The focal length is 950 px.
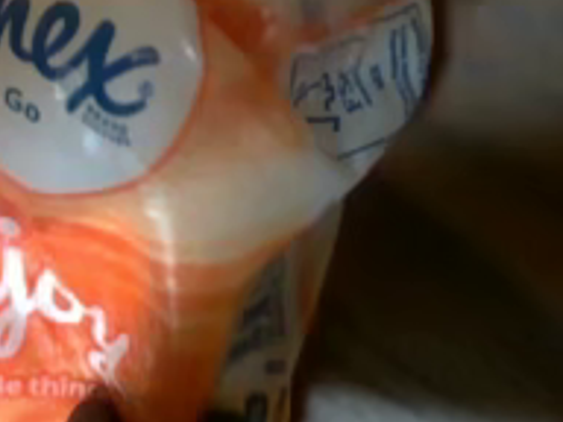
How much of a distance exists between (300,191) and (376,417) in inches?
1.45

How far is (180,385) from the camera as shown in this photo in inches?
3.21

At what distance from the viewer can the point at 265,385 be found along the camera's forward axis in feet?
0.308

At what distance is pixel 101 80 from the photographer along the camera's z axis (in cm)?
7.3

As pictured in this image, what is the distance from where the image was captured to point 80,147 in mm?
74

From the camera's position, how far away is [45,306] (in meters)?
0.083

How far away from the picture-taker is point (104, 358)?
0.082 metres

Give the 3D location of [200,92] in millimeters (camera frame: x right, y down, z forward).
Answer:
(-6, -9, 73)

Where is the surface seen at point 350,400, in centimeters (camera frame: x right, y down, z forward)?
(0.7, 2.0, 10.9)

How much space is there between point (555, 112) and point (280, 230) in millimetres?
28

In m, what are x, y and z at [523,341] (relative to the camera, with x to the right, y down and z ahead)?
(0.023, 0.012, 0.098)

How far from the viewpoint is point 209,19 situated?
7.3 cm

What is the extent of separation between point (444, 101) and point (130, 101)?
33 millimetres

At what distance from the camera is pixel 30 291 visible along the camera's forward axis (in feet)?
0.272

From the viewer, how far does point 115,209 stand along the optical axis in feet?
0.249
